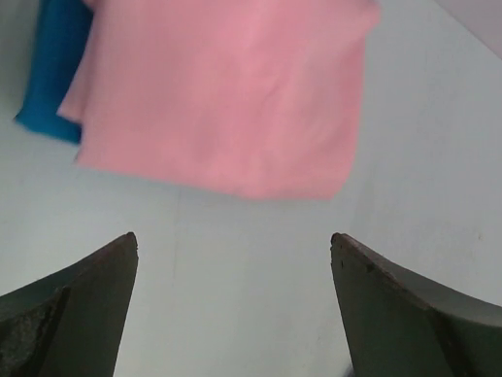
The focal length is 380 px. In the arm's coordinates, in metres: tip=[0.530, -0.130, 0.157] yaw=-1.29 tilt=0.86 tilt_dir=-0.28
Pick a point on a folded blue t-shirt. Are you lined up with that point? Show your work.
Folded blue t-shirt: pixel (53, 58)
Going straight down, the gripper lands at: (127, 187)
Error right in the picture: about -0.044 m
Error up in the picture: about 0.078 m
Picture right, in the arm's axes = (cos(yaw), sin(yaw)) = (cos(-1.29), sin(-1.29)) = (0.277, -0.961)
Picture up, in the arm's axes = (-sin(yaw), cos(yaw)) = (0.961, 0.277)
Move = error right * picture right + error up * picture up = -0.044 * (0.277, -0.961) + 0.078 * (0.961, 0.277) = (0.063, 0.064) m
Target = tip + move = (0.530, -0.130) + (0.063, 0.064) = (0.593, -0.066) m
Distance to move = sqrt(0.063^2 + 0.064^2) = 0.090 m
Lined up (within 0.02 m)? 0.090 >= 0.02, so no
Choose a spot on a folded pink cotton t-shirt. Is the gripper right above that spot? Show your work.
Folded pink cotton t-shirt: pixel (223, 78)
Going straight down, the gripper lands at: (127, 187)
Error right in the picture: about 0.041 m
Error up in the picture: about 0.070 m
Picture right, in the arm's axes = (cos(yaw), sin(yaw)) = (cos(-1.29), sin(-1.29)) = (0.277, -0.961)
Picture up, in the arm's axes = (-sin(yaw), cos(yaw)) = (0.961, 0.277)
Move = error right * picture right + error up * picture up = 0.041 * (0.277, -0.961) + 0.070 * (0.961, 0.277) = (0.079, -0.020) m
Target = tip + move = (0.530, -0.130) + (0.079, -0.020) = (0.609, -0.150) m
Distance to move = sqrt(0.079^2 + (-0.020)^2) = 0.081 m
Lined up (within 0.02 m)? 0.081 >= 0.02, so no
